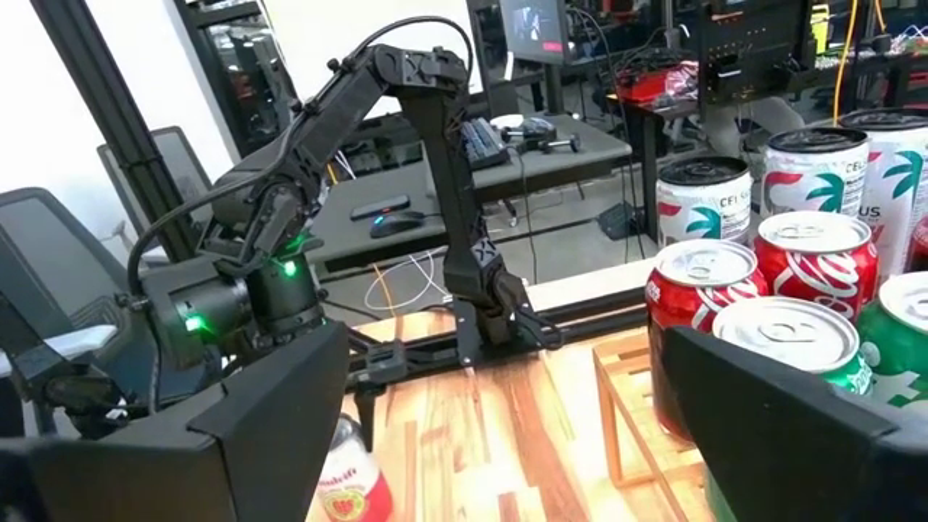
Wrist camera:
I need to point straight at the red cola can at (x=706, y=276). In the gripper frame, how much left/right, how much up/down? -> The in-plane displacement from the gripper axis to the red cola can at (x=706, y=276) amounts to 118 mm to the right and 43 mm down.
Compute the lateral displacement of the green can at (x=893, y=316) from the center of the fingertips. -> That's 172 mm to the right.
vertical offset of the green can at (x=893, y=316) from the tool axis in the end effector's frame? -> The gripper's vertical error to the green can at (x=893, y=316), expressed in its own frame, is 38 mm down.
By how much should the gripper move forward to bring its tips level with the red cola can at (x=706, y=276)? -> Approx. 143 mm.
